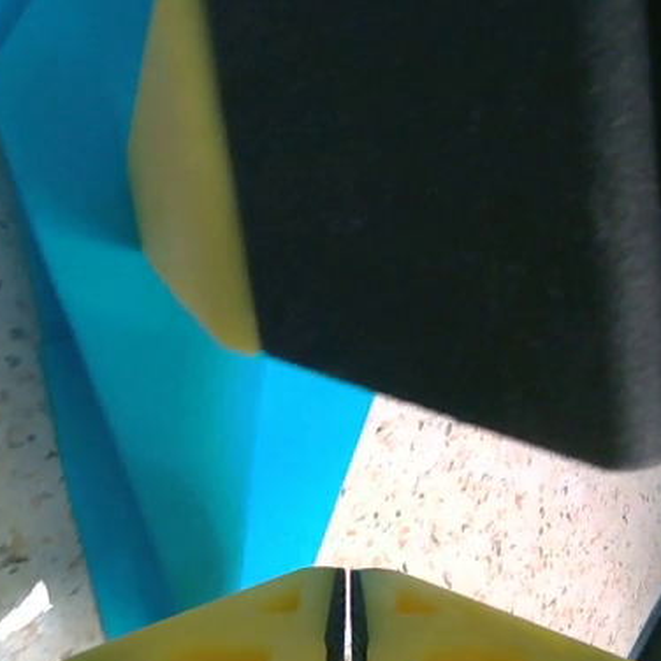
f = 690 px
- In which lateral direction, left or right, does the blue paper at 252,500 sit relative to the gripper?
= left
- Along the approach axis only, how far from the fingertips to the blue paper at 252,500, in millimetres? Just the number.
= 29
